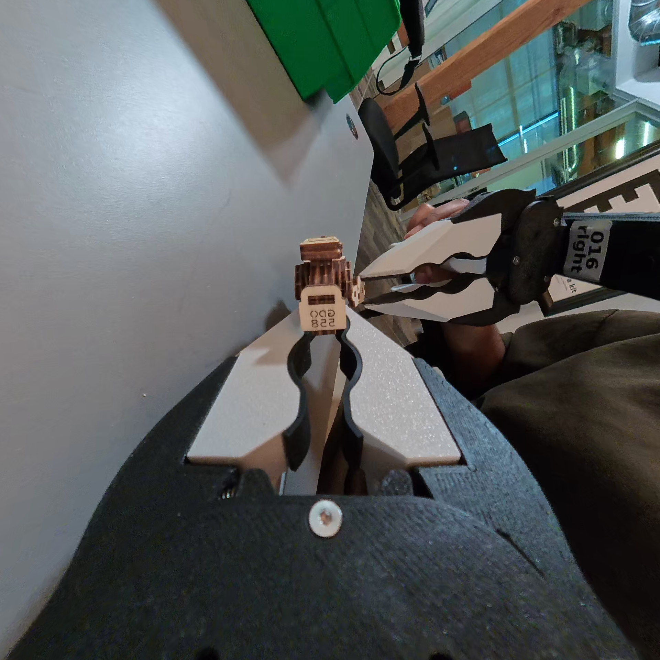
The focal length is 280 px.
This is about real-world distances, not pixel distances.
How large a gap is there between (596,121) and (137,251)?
4354 millimetres

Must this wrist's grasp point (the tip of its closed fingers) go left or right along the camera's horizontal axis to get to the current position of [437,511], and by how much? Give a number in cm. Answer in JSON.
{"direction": "right", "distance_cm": 2.0}

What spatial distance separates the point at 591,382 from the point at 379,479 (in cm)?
27.8

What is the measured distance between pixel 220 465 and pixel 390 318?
7.809ft

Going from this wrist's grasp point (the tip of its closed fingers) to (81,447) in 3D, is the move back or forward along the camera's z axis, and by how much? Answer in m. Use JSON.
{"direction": "back", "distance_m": 0.073}

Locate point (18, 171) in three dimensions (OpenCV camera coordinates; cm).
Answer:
(-9.4, -4.8, 8.3)

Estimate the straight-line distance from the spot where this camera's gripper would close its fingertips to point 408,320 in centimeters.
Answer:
272.3

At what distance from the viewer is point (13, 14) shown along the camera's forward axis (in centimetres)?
9.2

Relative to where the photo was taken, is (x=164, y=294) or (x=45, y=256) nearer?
(x=45, y=256)

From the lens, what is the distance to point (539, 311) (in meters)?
2.871

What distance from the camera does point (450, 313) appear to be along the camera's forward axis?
189 millimetres

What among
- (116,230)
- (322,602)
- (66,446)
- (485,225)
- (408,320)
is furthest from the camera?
(408,320)

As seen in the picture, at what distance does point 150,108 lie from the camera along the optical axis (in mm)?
127

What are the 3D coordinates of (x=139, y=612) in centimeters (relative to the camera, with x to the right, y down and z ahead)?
(-2.7, 4.1, 4.0)

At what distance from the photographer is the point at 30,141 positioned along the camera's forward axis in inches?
3.45

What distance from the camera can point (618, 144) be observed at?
119.71 inches

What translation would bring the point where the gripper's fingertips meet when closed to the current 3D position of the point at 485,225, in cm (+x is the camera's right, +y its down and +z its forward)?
(9.9, -5.2, 2.5)

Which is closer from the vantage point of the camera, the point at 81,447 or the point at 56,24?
the point at 81,447

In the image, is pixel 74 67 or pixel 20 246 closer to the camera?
pixel 20 246

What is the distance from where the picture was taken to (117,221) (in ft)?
0.339

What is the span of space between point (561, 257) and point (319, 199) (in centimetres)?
20.0

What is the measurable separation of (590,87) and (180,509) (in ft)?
18.235

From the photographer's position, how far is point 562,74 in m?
4.013

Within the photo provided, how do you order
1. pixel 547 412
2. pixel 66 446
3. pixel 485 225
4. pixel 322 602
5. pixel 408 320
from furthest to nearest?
pixel 408 320 → pixel 547 412 → pixel 485 225 → pixel 66 446 → pixel 322 602

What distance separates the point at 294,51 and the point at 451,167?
1656 millimetres

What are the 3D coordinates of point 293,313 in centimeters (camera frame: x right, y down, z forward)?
(-1.6, -0.7, 12.0)

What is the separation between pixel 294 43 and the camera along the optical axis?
24.4 centimetres
